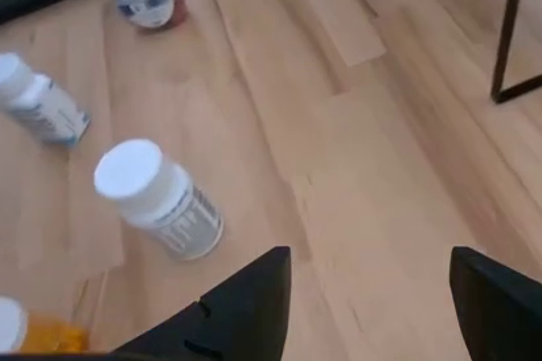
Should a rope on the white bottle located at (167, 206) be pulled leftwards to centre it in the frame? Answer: No.
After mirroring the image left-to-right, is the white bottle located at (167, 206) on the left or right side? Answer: Right.
